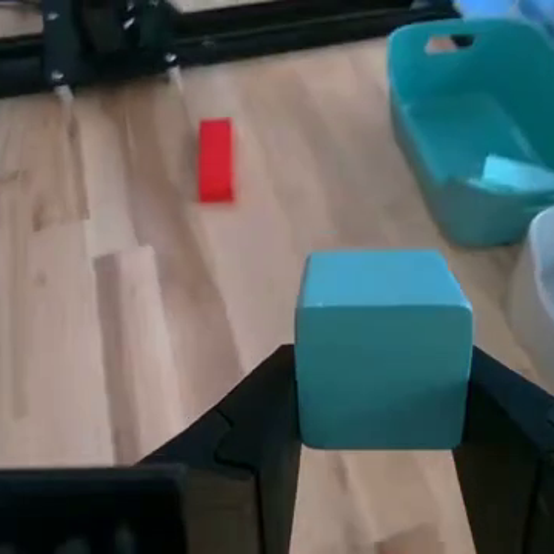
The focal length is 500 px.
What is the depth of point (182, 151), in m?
0.459
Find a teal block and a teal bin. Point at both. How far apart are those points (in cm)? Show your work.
Teal block: pixel (382, 313), depth ~ 8.4 cm
Teal bin: pixel (516, 145), depth ~ 47.2 cm
Offset in the image plane ~ 21.8 cm
Depth offset = 47.2 - 8.4 = 38.8 cm
Total distance = sqrt(offset in the image plane**2 + depth offset**2) = sqrt(21.8**2 + 38.8**2) = 44.5 cm
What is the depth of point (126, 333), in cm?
35.2
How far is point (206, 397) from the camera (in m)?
0.328
